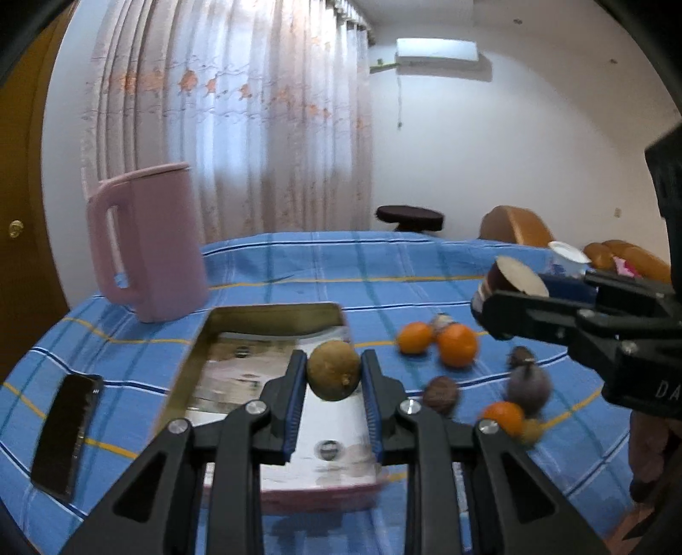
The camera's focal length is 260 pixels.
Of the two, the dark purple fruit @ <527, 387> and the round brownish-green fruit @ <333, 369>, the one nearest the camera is the round brownish-green fruit.
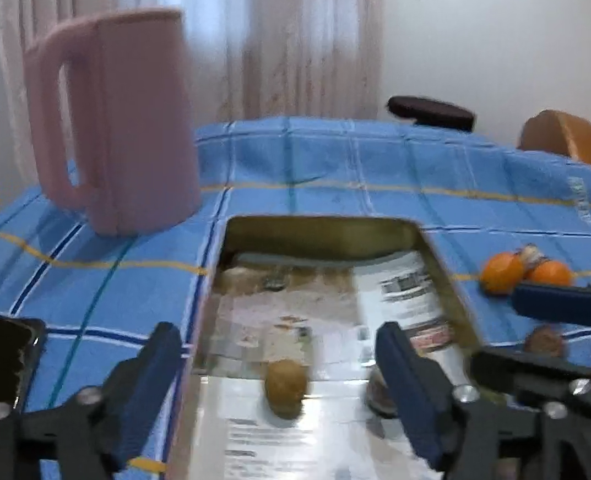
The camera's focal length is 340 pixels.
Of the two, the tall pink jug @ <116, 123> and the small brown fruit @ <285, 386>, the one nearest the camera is the small brown fruit.
